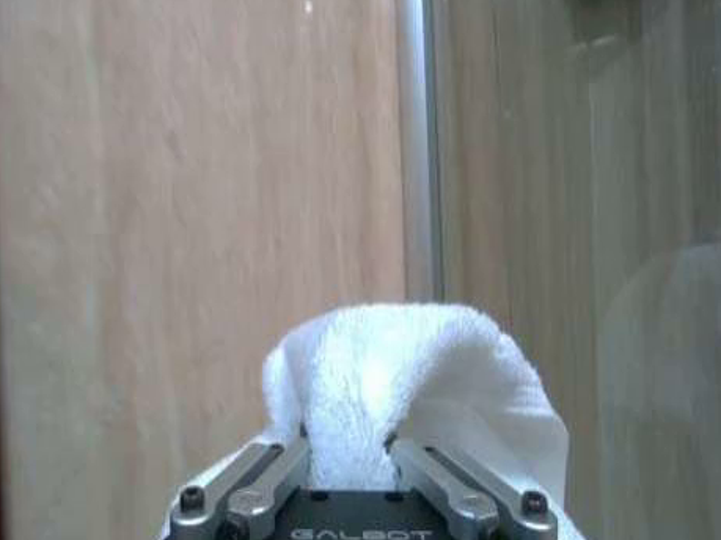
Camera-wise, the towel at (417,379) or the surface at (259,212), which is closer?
The towel at (417,379).
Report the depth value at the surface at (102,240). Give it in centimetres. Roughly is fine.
37 cm.
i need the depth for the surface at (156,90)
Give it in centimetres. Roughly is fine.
41 cm.
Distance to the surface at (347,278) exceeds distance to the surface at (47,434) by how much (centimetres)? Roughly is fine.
23 cm.
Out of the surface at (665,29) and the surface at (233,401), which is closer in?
The surface at (233,401).
